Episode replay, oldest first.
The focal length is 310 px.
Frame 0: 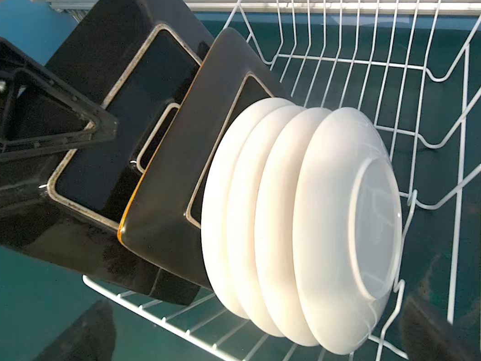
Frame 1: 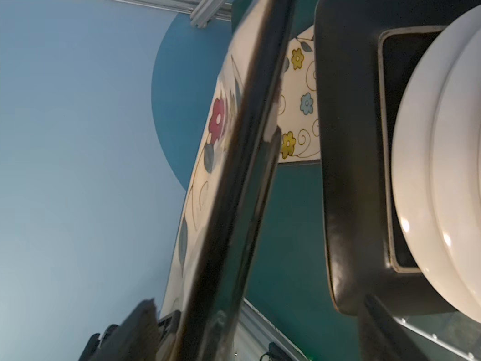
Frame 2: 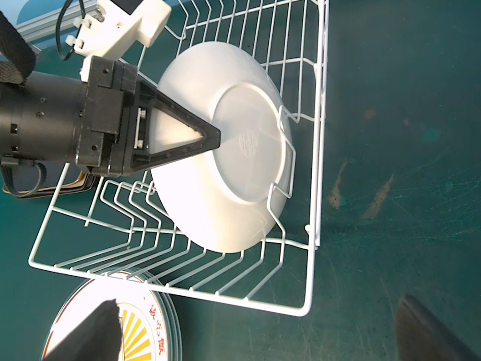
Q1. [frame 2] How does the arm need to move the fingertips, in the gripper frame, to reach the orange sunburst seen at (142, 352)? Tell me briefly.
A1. 12.4 centimeters to the left, 28.3 centimeters down and 15.3 centimeters forward to get there.

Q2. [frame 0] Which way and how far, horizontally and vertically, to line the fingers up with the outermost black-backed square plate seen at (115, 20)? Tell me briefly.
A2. The move is 9.5 centimeters to the left and 5.8 centimeters up.

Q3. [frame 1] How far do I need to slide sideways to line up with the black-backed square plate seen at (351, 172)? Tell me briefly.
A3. It's 6.4 centimeters to the right.

